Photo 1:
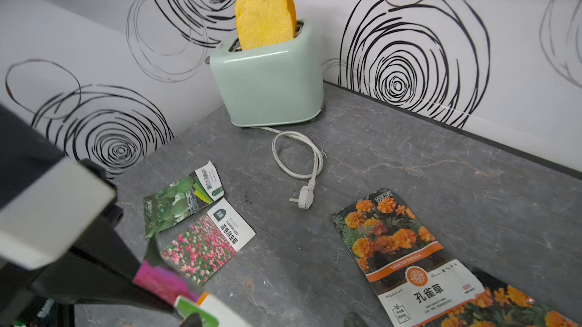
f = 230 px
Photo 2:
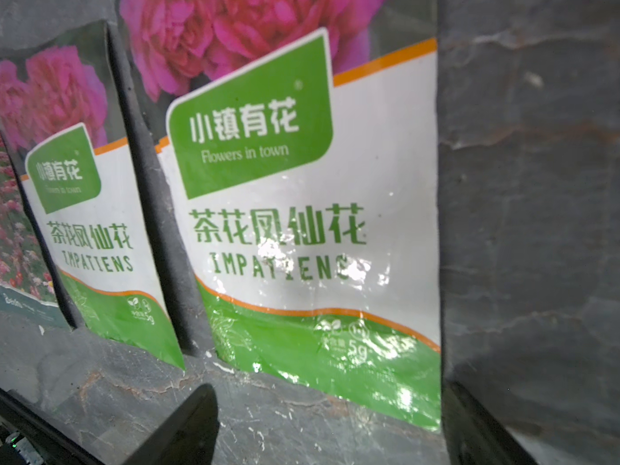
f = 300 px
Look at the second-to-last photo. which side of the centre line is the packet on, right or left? left
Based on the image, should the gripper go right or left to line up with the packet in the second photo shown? left
